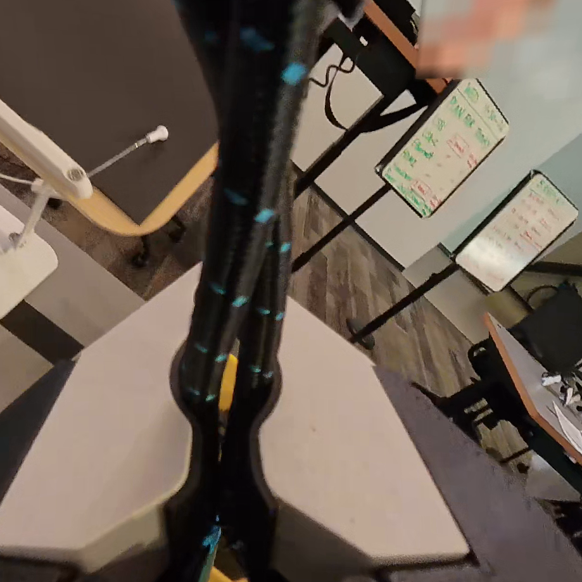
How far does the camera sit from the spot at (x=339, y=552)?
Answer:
6.5cm.
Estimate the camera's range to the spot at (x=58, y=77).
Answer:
41.1cm.
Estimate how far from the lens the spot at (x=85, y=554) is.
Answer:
5.8cm.
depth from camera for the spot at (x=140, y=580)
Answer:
6.6cm.
